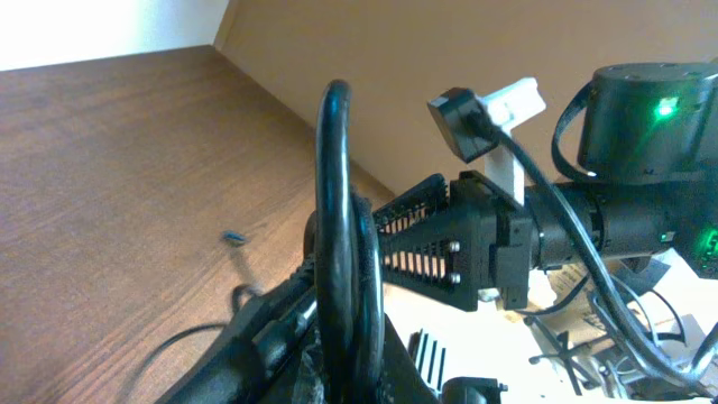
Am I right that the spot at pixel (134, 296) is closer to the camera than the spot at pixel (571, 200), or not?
no
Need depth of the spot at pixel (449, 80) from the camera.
0.775 meters
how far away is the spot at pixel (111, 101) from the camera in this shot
0.593 meters
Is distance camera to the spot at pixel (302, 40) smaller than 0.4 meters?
no
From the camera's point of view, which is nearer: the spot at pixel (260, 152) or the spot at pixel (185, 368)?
the spot at pixel (185, 368)
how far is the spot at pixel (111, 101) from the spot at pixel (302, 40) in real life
0.426 meters
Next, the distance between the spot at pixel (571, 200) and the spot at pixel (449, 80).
0.604 meters
